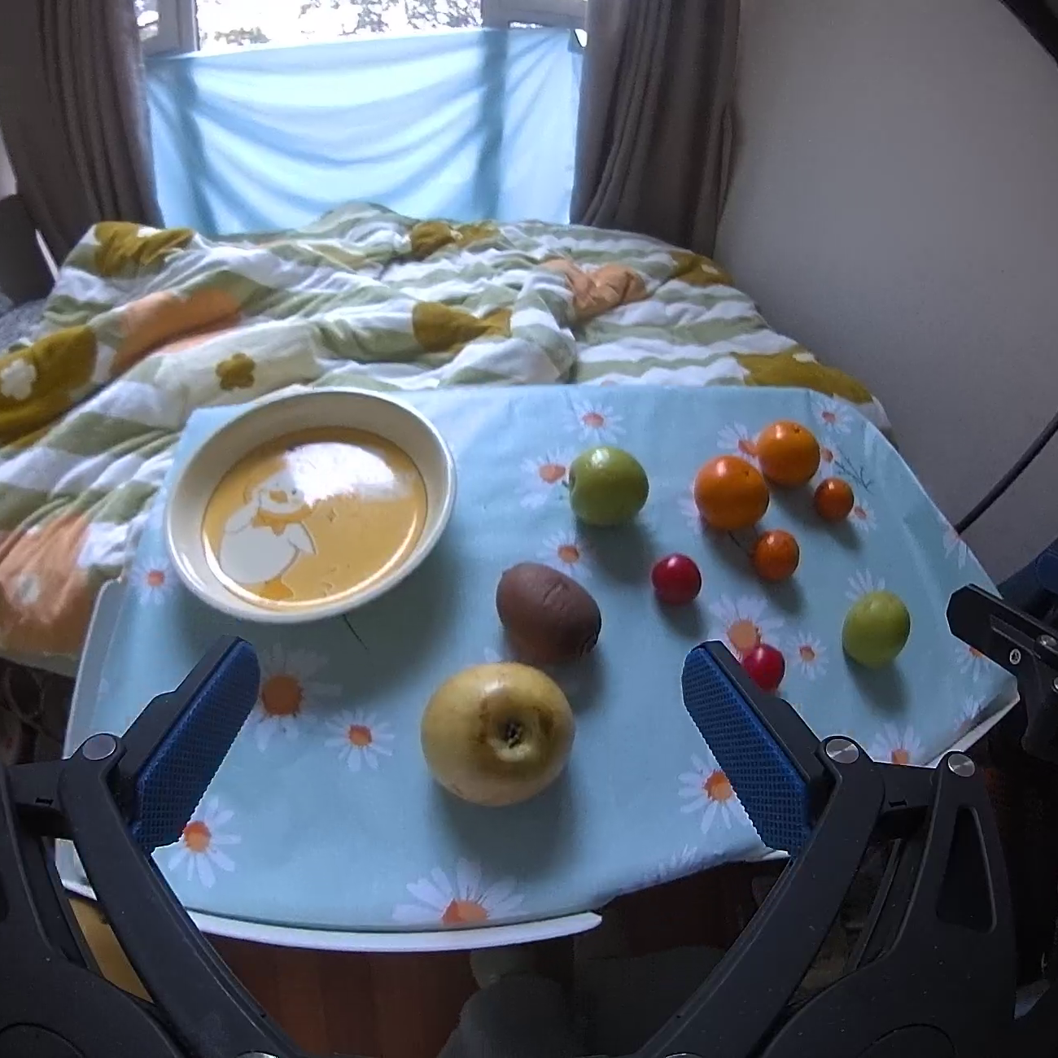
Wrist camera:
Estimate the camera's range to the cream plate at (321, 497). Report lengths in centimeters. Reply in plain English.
34.1 cm, roughly.
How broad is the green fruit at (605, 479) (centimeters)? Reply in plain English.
5.3 cm or so.
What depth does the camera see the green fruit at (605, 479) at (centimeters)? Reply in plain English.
Close to 30.8 cm.
